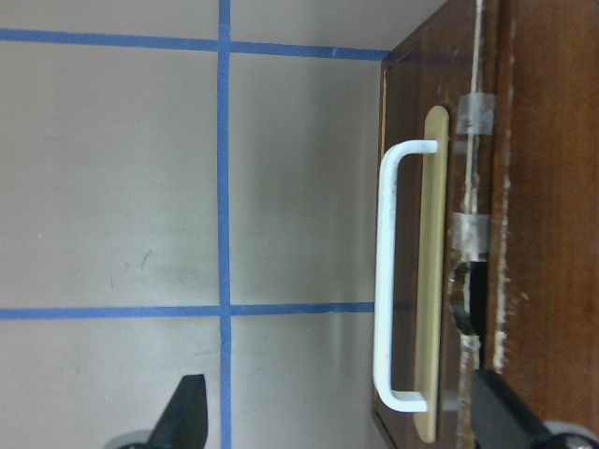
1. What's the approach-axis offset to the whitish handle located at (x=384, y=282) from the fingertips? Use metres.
roughly 0.101 metres
